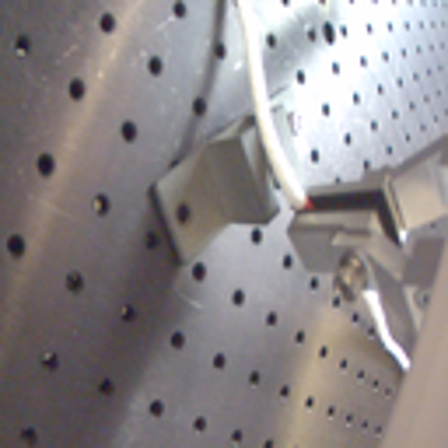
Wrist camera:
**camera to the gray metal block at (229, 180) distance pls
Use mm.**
151mm.

